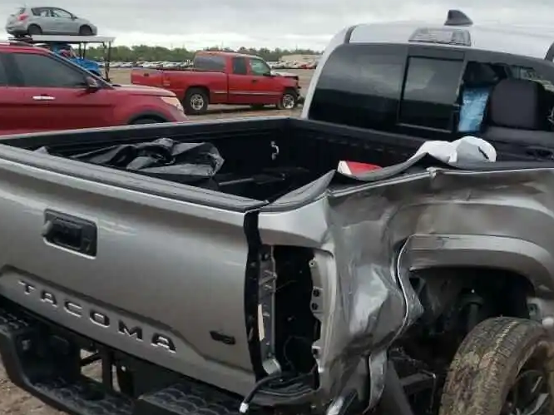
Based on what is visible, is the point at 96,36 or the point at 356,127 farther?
the point at 96,36

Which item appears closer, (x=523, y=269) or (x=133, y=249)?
(x=133, y=249)

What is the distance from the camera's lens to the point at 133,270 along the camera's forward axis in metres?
2.73

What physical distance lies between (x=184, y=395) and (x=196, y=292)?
1.25ft

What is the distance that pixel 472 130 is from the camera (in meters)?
4.03

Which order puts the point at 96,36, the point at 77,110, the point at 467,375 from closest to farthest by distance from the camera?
the point at 467,375, the point at 77,110, the point at 96,36

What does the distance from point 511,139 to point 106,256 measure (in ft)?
6.63

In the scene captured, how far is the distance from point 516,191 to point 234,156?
1.83 metres

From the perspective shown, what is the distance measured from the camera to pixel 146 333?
110 inches

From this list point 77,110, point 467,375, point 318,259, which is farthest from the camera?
point 77,110

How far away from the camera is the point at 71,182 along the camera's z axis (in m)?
2.91

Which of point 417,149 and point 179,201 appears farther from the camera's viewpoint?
point 417,149

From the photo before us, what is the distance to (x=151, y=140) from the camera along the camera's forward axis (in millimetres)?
4306

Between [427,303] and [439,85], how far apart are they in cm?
135

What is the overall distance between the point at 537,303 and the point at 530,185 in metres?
0.58

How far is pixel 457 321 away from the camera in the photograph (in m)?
3.53

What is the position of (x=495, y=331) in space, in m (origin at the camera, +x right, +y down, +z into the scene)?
(0.85, 0.48, 3.15)

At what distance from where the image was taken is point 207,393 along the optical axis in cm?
270

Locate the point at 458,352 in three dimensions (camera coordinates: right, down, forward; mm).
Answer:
(692, 552, 3109)

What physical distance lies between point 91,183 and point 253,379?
0.86 metres

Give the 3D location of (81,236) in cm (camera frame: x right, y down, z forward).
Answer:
(-66, 10, 289)

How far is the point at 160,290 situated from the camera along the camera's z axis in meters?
2.66

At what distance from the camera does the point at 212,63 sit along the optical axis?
22.2 meters
